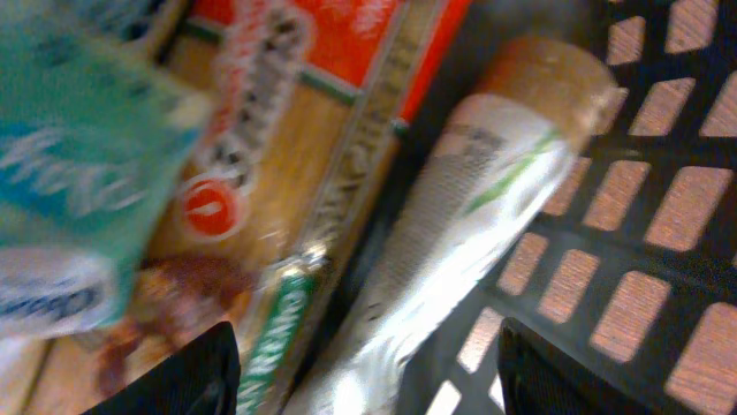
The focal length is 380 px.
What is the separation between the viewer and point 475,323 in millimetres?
164

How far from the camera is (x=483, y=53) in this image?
0.514 feet

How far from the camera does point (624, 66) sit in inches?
5.80

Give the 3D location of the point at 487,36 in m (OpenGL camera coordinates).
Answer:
(0.050, 0.072, -0.156)

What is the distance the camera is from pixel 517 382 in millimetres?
83

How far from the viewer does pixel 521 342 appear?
8.3 centimetres

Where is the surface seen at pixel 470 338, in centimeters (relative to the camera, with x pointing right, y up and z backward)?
(4.4, -5.7, -16.4)

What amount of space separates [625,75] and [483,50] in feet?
0.18

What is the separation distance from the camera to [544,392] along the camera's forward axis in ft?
0.23

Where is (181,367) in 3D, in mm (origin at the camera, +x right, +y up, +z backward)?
(-36, -30, -70)

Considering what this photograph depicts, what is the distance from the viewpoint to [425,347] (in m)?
0.17

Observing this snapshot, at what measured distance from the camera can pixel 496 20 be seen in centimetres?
15.6

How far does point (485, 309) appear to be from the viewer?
0.534ft
